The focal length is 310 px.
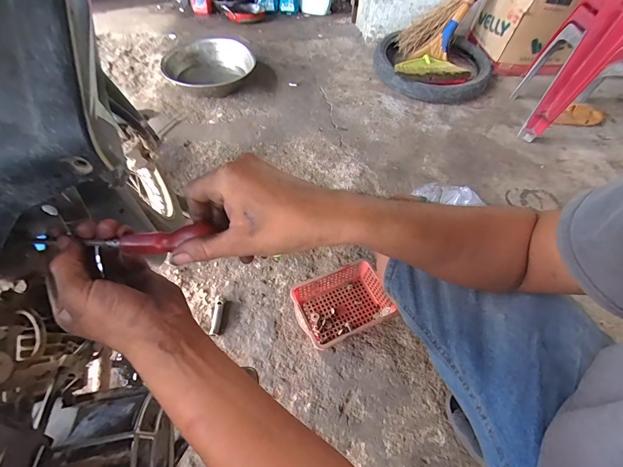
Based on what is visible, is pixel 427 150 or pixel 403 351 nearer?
pixel 403 351

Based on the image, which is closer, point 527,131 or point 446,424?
point 446,424

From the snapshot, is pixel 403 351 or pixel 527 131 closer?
pixel 403 351

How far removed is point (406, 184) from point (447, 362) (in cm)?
72.4

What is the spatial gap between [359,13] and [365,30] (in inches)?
5.92

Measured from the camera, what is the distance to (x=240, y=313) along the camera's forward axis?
0.780 m

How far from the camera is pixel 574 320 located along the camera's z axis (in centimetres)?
37.4

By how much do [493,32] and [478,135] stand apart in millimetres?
572

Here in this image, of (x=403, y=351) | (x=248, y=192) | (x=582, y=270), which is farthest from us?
(x=403, y=351)

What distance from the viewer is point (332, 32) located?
1.553 metres

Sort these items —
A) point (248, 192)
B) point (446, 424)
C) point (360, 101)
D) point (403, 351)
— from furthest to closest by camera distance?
point (360, 101) → point (403, 351) → point (446, 424) → point (248, 192)

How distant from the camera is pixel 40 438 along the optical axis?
0.264 metres

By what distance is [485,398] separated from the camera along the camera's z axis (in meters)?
0.364

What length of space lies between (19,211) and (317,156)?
2.986 feet

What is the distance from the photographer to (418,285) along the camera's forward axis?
1.418ft

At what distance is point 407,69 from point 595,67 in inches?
24.83

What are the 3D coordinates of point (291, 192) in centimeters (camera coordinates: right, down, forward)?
(-1.7, -3.4, 25.3)

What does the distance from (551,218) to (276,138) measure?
96.1 centimetres

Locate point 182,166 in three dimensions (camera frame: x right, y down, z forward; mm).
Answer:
(-439, -228, 1053)

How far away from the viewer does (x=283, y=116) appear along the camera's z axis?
3.962 ft

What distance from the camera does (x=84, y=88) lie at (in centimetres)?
23.8

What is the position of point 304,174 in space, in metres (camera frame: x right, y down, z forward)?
(-0.025, -0.199, 1.041)

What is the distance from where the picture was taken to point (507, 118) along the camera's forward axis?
1.246 m
